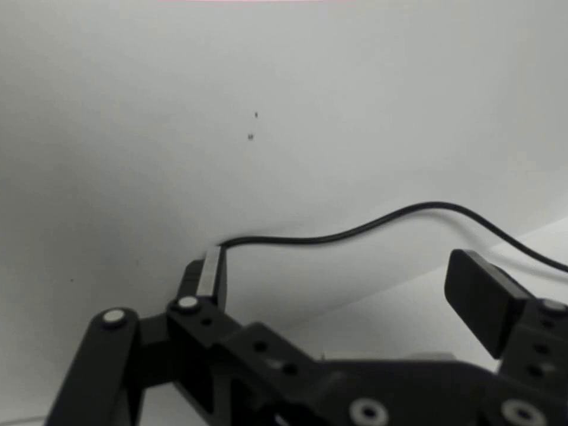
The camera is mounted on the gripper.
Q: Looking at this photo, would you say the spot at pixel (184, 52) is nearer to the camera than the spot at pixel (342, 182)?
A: Yep.
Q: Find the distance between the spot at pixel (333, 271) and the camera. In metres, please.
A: 0.441 metres.
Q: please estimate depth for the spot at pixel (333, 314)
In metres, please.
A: 0.481 metres.
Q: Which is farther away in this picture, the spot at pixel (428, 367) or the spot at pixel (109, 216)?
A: The spot at pixel (109, 216).
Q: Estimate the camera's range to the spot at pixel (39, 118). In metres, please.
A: 0.266 metres.
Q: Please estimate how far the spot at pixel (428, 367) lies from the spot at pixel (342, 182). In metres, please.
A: 0.291 metres.
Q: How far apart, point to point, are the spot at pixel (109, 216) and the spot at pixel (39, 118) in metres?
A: 0.093 metres.
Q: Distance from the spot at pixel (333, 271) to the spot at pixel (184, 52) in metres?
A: 0.271 metres.
